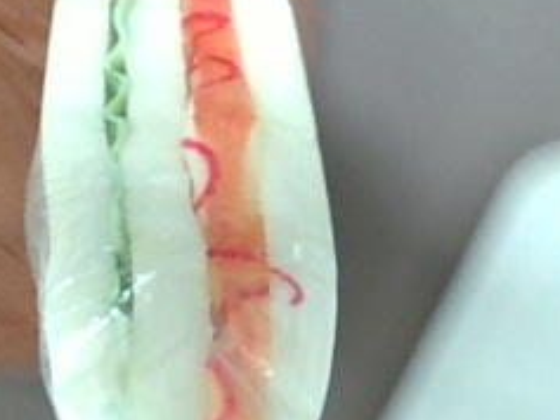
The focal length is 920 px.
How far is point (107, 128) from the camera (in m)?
0.163
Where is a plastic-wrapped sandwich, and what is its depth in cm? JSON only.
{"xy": [180, 208], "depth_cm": 15.1}
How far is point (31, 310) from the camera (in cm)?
39.3
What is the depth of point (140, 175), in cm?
15.5
